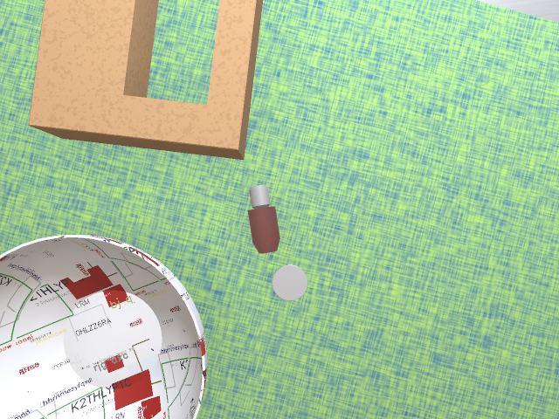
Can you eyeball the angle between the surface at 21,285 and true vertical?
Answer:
30 degrees
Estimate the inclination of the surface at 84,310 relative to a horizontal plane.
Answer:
0 degrees
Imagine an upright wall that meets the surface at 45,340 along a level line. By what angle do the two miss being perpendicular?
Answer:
38 degrees
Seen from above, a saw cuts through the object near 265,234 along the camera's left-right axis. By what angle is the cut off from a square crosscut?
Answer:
11 degrees
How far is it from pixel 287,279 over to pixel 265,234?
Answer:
4 centimeters
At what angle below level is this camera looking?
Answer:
89 degrees
